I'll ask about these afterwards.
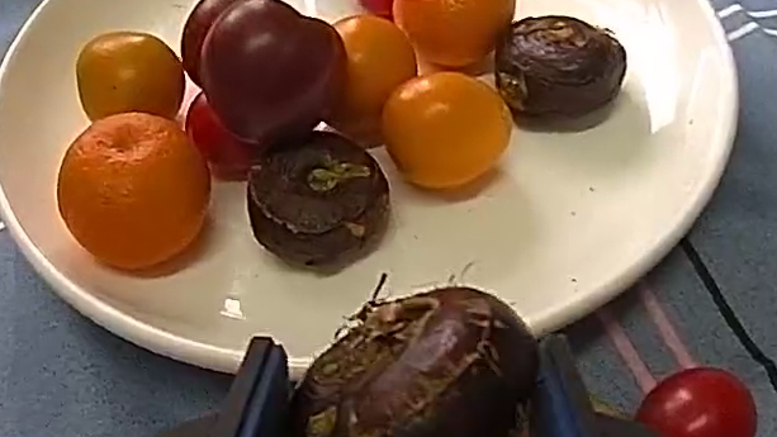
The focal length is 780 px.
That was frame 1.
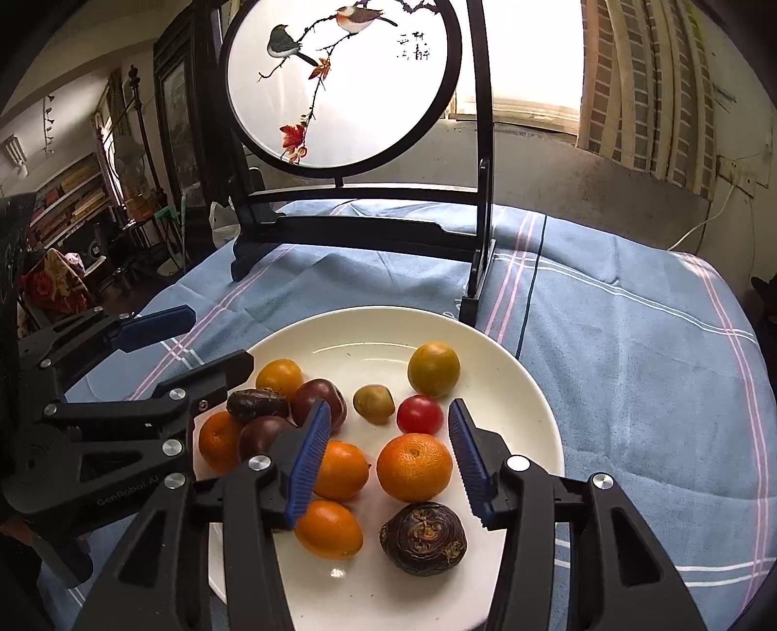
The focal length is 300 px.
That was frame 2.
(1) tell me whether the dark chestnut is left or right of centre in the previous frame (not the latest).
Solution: right
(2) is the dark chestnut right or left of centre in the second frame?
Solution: left
